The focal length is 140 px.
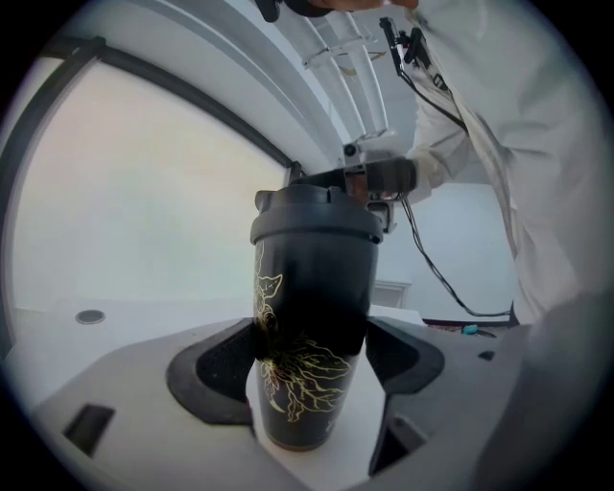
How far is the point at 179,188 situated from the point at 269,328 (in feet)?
2.790

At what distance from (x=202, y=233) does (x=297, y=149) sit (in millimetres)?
956

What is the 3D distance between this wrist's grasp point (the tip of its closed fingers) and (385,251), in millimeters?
2746

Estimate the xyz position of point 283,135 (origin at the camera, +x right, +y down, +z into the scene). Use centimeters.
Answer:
(-18.8, -82.8, 91.0)

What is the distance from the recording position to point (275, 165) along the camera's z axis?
3.701 feet

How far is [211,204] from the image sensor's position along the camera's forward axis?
708 millimetres

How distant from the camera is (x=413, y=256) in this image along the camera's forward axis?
2.188 metres

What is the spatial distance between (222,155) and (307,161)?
0.748 m

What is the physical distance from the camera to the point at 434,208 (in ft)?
6.801

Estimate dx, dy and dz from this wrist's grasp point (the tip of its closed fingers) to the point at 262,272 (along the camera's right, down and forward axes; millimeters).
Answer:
(-38, -36, -19)

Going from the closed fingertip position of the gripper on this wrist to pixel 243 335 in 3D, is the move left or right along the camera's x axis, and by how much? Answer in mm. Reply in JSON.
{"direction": "left", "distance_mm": 52}

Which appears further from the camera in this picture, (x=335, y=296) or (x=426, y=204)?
(x=426, y=204)

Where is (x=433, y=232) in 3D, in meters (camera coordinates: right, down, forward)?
(2.170, -0.243, 2.051)

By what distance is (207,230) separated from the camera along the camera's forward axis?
69.8 centimetres

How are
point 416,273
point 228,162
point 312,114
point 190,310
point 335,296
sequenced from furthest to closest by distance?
1. point 416,273
2. point 312,114
3. point 228,162
4. point 190,310
5. point 335,296

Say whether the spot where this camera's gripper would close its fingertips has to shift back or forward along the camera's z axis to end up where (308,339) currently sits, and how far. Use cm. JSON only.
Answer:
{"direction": "back", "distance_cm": 3.2}

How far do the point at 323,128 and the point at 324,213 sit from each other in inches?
54.71

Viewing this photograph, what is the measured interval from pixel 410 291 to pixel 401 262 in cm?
52.7

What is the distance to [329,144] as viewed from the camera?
120.4 centimetres

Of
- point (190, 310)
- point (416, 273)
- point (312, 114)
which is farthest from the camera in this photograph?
point (416, 273)

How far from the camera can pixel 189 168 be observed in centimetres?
57.8

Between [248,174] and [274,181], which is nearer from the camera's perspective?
[248,174]

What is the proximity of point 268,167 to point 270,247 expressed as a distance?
3.946ft

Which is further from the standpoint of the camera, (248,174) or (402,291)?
(402,291)

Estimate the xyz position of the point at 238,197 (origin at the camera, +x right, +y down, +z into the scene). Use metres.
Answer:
(-0.457, -0.322, 0.855)

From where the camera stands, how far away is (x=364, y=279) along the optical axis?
0.283 ft

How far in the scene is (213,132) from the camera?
2.133 feet
